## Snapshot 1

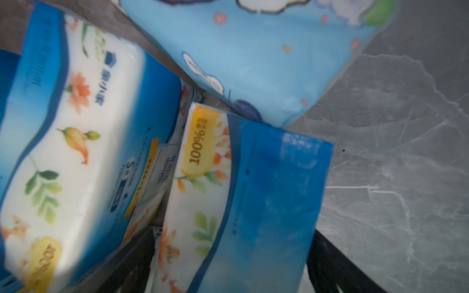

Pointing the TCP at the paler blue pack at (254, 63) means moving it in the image up.
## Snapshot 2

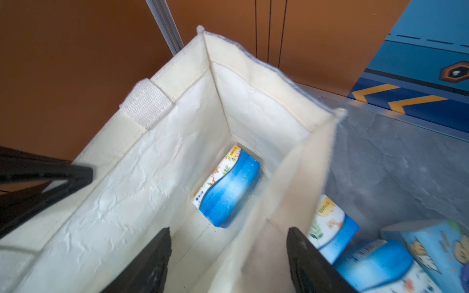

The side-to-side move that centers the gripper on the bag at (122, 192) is 13 cm left.
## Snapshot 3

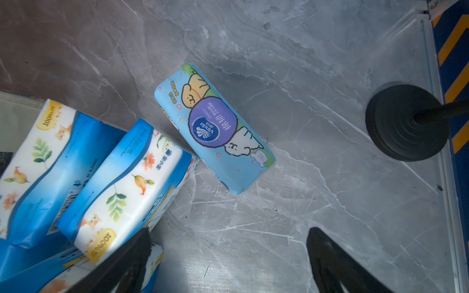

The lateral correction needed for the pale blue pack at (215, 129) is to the left.
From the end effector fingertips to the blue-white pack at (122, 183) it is 13 cm.
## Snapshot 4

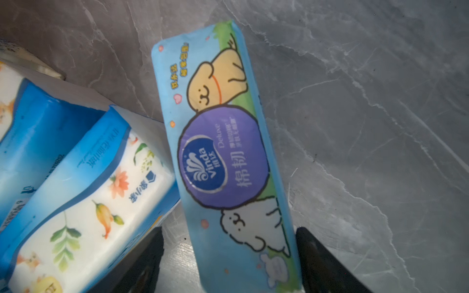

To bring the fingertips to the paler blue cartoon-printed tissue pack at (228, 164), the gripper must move 0 cm left, 4 cm up and 1 cm forward.
